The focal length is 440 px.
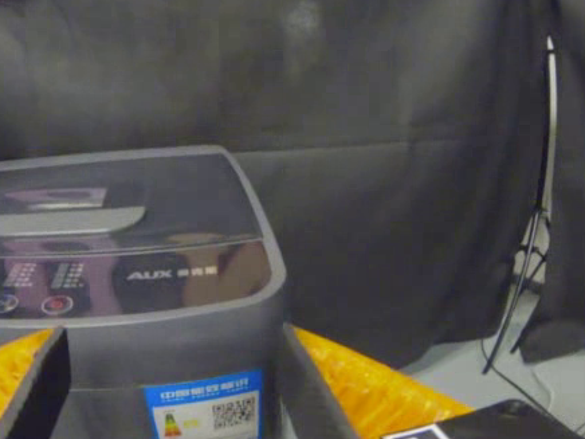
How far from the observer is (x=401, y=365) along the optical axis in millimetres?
982

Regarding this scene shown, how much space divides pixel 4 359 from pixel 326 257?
2.275 ft

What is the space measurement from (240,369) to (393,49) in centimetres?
65.5

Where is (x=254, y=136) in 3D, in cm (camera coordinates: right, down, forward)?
(-5.7, -14.8, 67.3)

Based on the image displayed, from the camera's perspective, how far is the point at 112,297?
0.201 m

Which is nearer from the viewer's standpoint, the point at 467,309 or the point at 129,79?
the point at 129,79

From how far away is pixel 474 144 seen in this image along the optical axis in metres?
0.793

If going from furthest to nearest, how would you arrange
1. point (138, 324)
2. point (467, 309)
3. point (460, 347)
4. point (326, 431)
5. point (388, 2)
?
point (460, 347)
point (467, 309)
point (388, 2)
point (138, 324)
point (326, 431)

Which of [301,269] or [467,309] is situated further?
[467,309]

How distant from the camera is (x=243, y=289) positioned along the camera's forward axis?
0.215 metres

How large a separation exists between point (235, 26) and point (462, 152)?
19.26 inches

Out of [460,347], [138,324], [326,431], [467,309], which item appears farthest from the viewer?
[460,347]

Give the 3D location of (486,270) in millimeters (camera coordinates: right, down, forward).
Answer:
(464, 148, 969)

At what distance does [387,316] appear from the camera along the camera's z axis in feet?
2.928

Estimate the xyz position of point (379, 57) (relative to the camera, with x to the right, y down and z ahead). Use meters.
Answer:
(0.157, -0.300, 0.680)

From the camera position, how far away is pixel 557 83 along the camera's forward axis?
0.830 m

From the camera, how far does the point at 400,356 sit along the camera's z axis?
3.160ft

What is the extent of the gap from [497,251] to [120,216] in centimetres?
90.7

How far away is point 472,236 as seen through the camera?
878 mm

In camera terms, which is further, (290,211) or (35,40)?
(290,211)

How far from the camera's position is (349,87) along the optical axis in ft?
2.246

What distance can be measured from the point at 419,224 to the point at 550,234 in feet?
1.444

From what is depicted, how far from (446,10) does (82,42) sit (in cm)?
63.2
